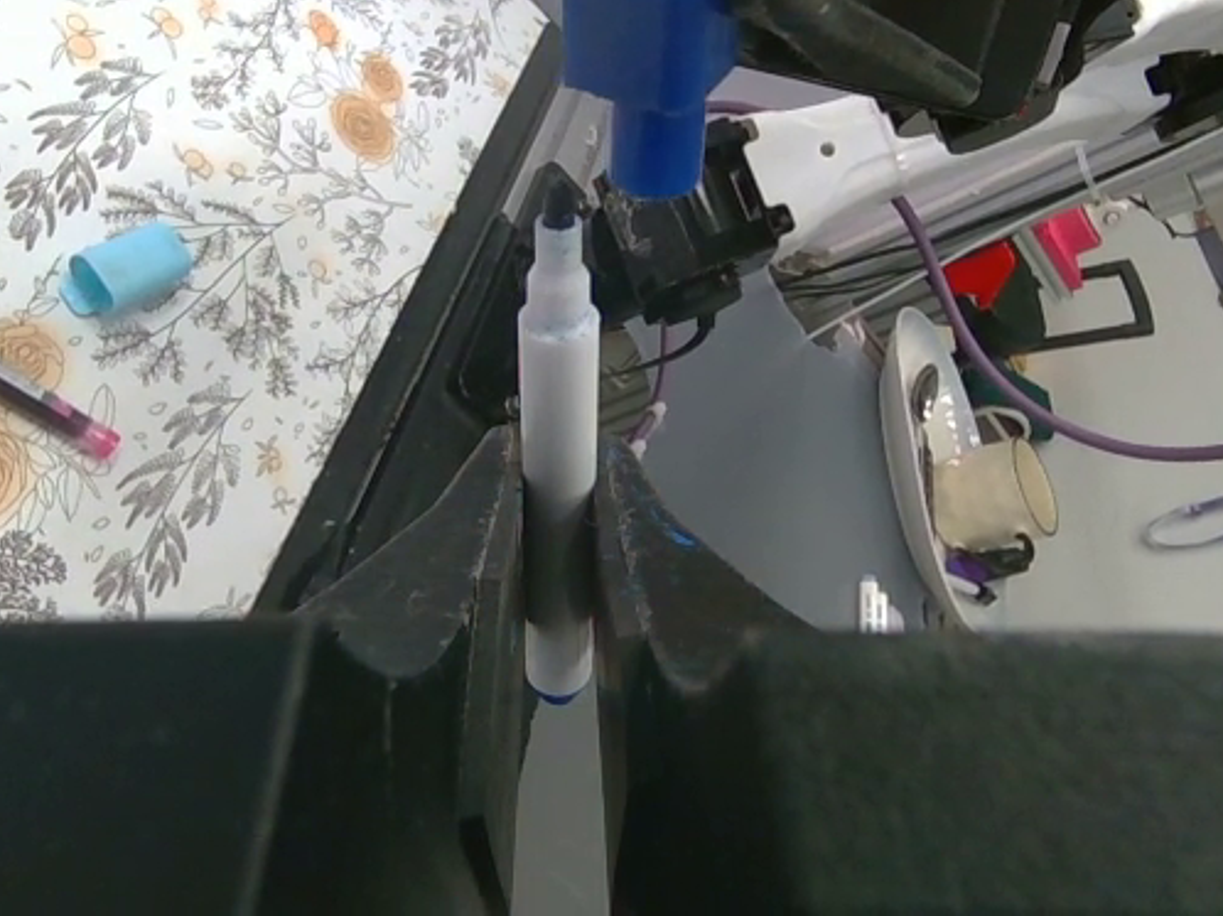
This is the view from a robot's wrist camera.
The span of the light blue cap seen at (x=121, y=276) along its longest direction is 2 inches.
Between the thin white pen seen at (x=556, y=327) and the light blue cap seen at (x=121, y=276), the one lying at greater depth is the light blue cap.
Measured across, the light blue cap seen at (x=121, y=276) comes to 1 inch.
